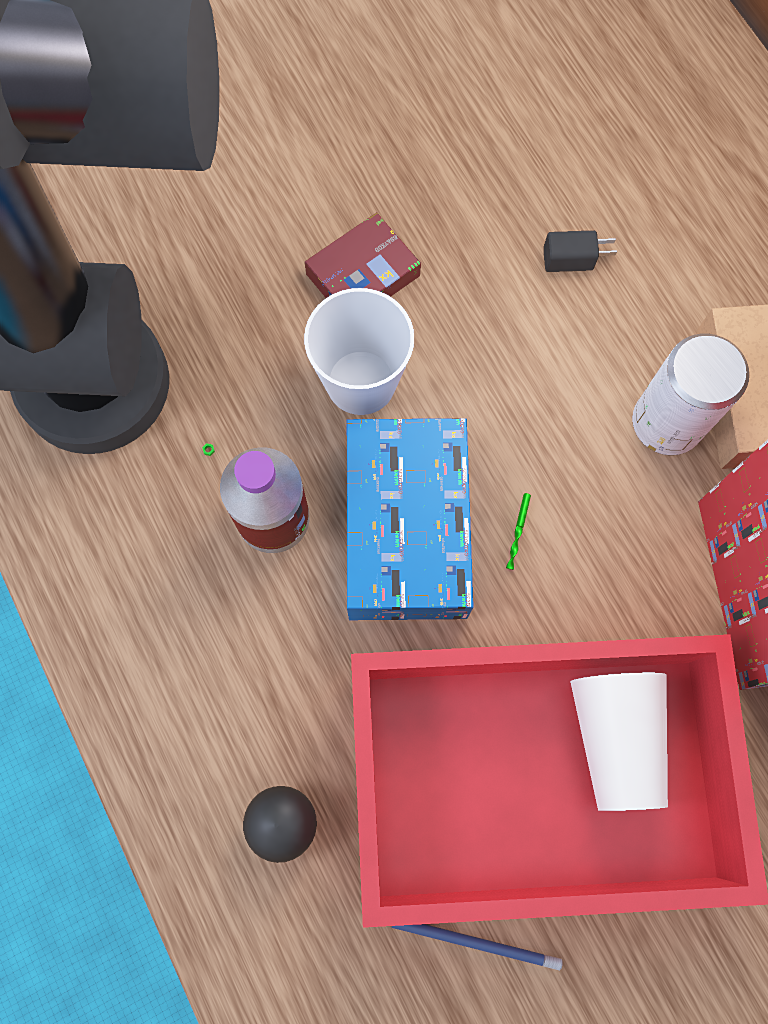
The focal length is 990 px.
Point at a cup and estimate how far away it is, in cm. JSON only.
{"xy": [359, 348], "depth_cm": 92.0}
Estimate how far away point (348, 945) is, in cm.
79.3
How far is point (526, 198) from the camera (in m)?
0.973
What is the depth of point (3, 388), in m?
0.802
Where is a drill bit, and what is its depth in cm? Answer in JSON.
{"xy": [519, 528], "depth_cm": 88.0}
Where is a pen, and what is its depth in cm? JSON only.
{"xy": [483, 945], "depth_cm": 78.5}
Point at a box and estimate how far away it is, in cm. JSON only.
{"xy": [364, 261], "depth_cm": 92.5}
